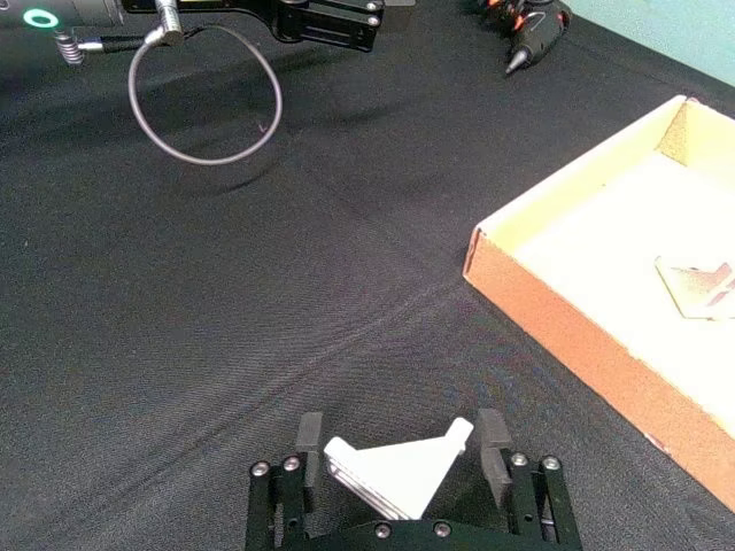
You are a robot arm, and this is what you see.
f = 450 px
Input: Which is the more faraway one, the angle iron at (396, 468) or the spot at pixel (614, 387)?
(A) the spot at pixel (614, 387)
(B) the angle iron at (396, 468)
Output: A
Input: Tell me how far into the scene the spot at pixel (611, 439) sits, measured from the camera.
(A) 19.9cm
(B) 74.1cm
(C) 38.4cm
(D) 10.3cm
Output: A
Input: Need to know the nearer one: the spot at pixel (103, 57) or the spot at pixel (254, 208).
(A) the spot at pixel (254, 208)
(B) the spot at pixel (103, 57)
Output: A
Input: From where this photo was taken, how far away is the spot at pixel (487, 255)?
(A) 77.0cm
(B) 41.6cm
(C) 22.4cm
Output: C
Input: Length of the straight line joining the angle iron at (396, 468) and the spot at pixel (614, 387)?
(A) 11.1cm
(B) 20.7cm
Output: A
Input: Give an estimate of the distance between the spot at pixel (38, 452) and the spot at pixel (254, 208).
(A) 77.3cm
(B) 7.4cm
(C) 16.2cm
(D) 35.3cm
Output: C
Input: Could you estimate how far the spot at pixel (268, 426) is from the camera?
(A) 31.9cm
(B) 51.4cm
(C) 12.3cm
(D) 19.8cm
Output: D
